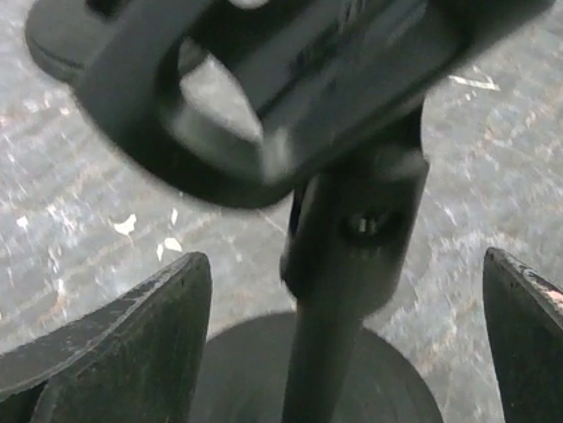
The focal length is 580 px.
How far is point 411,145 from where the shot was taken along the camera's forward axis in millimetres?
90

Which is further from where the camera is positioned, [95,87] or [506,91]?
[506,91]

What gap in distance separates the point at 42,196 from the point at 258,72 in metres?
0.24

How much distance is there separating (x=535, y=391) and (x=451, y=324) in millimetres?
158

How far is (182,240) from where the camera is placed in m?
0.28

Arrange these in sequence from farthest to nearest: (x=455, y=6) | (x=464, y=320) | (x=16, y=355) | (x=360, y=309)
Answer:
(x=464, y=320) → (x=360, y=309) → (x=16, y=355) → (x=455, y=6)

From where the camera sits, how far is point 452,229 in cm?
29.5

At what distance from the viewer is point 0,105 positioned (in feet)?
1.10

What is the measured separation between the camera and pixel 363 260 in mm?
102

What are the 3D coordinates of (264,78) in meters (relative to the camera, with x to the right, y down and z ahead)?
(-0.002, -0.019, 0.084)

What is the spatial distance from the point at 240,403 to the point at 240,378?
10mm

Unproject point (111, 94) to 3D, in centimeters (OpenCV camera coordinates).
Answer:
(-1.8, -1.2, 6.3)

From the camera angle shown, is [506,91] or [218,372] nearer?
[218,372]

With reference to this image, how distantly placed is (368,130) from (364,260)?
39mm

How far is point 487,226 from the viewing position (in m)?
0.30

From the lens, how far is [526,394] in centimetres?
10.9

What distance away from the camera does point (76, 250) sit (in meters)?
0.28

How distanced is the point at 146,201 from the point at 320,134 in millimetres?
238

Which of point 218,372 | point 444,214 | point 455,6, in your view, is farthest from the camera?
point 444,214

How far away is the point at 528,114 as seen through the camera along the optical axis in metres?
0.36

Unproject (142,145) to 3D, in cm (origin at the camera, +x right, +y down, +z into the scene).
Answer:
(-1.5, -0.7, 6.5)

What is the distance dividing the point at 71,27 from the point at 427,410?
0.30 metres

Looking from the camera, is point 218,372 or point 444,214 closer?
point 218,372
